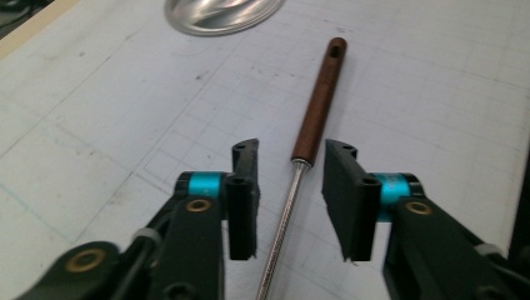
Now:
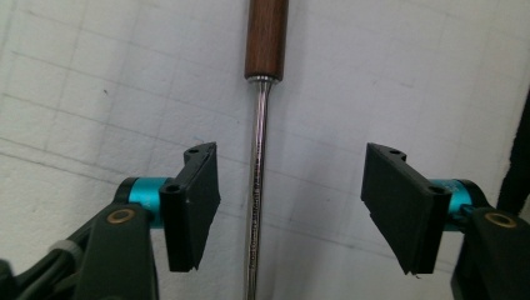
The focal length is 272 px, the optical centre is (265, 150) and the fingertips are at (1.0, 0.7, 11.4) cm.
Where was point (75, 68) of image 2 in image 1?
[198, 142]
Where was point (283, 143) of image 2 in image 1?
[308, 208]
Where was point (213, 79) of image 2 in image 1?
[272, 160]
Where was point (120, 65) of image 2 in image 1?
[222, 144]
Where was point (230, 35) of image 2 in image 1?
[288, 138]
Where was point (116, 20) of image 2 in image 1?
[228, 122]
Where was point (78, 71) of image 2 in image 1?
[198, 144]
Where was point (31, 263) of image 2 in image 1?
[125, 248]
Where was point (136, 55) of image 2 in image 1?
[232, 141]
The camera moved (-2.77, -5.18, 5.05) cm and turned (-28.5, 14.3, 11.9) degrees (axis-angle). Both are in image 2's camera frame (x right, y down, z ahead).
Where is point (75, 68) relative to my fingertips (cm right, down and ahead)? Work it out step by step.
Match in image 1: (198, 142)
Lens distortion: small
Without the rotation = (198, 142) rotated by (28.5, -14.3, -11.9) degrees = (85, 10)
Shift in y = 10 − 68 = -58 px
Pixels from centre = 10 − 150 = -140 px
Depth = (focal length × move down − pixels from centre × move ahead) ÷ shift = (272 × (-5.18) − (-140) × 5.05) ÷ (-58) = (-1408.96 − (-707)) ÷ (-58) = -701.96 ÷ (-58) = 12.1 cm
Right of the camera = (x − centre x) × depth ÷ focal length = (75 − 265) × 12.1 ÷ 272 = -8.5 cm
Down from the camera = (y − centre y) × depth ÷ focal length = (68 − 150) × 12.1 ÷ 272 = -3.6 cm
Offset = (right, down, depth) − fingertips = (-8.5, -3.6, 12.1) − (1.0, 0.7, 11.4) = (-9.5, -4.3, 0.7) cm
Between the fingers? no
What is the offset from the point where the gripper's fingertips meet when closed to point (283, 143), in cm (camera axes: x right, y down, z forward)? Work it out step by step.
Match in image 1: (308, 208)
Lens distortion: small
Without the rotation = (308, 208) rotated by (28.5, -14.3, -11.9) degrees = (236, 67)
Shift in y = 67 − 143 = -76 px
Pixels from centre = 67 − 150 = -83 px
Depth = (focal length × move down − pixels from centre × move ahead) ÷ shift = (272 × (-5.18) − (-83) × 5.05) ÷ (-76) = (-1408.96 − (-419.15)) ÷ (-76) = -989.81 ÷ (-76) = 13.0 cm
Right of the camera = (x − centre x) × depth ÷ focal length = (283 − 265) × 13.0 ÷ 272 = 0.9 cm
Down from the camera = (y − centre y) × depth ÷ focal length = (143 − 150) × 13.0 ÷ 272 = -0.3 cm
Offset = (right, down, depth) − fingertips = (0.9, -0.3, 13.0) − (1.0, 0.7, 11.4) = (-0.1, -1.0, 1.6) cm
Between the fingers? no
